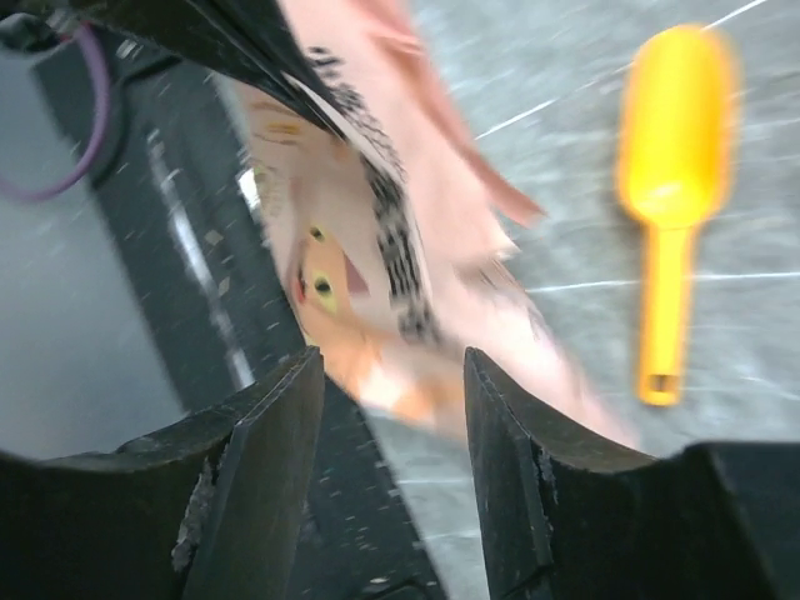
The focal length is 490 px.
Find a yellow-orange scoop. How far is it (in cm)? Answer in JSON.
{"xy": [679, 109], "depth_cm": 30.1}
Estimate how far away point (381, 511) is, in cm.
33.2
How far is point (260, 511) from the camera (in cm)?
8.8
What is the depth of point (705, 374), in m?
0.325
